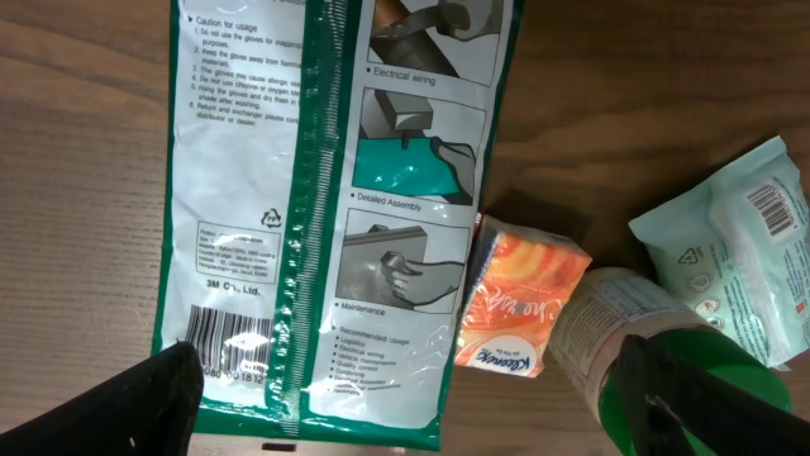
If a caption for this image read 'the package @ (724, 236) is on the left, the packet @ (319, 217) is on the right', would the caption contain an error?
yes
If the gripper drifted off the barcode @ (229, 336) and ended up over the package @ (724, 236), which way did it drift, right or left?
right
